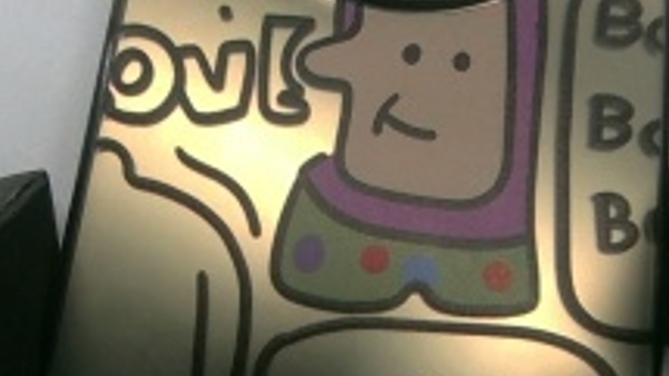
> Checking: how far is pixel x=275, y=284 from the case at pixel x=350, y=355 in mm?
12mm
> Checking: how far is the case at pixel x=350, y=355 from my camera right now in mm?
77mm
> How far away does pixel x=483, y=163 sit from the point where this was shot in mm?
83mm
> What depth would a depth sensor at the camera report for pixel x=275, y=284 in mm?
78mm
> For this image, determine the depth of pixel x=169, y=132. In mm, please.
83mm
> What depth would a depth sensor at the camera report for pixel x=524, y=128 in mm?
86mm
